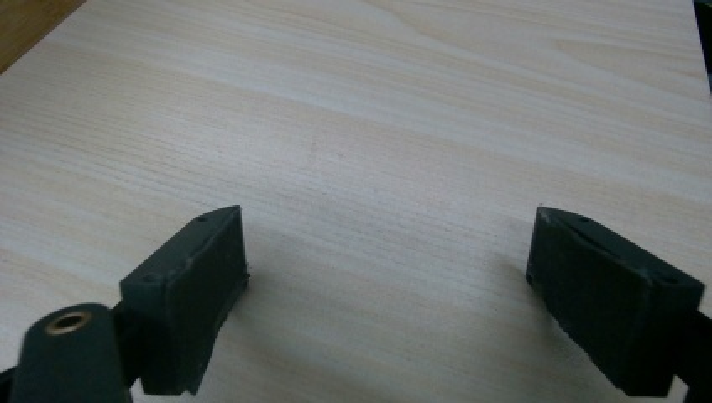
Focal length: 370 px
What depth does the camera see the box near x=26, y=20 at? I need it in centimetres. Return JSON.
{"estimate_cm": 14.7}
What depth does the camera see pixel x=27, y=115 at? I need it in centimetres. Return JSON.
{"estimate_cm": 13.4}
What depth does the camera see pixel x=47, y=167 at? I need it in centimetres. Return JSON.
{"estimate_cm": 12.3}
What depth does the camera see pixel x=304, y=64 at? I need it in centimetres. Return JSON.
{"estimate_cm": 14.8}
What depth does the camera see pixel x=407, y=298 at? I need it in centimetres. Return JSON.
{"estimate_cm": 10.4}
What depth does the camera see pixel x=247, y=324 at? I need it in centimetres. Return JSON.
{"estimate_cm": 10.0}
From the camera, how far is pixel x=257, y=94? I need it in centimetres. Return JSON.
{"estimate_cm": 14.0}
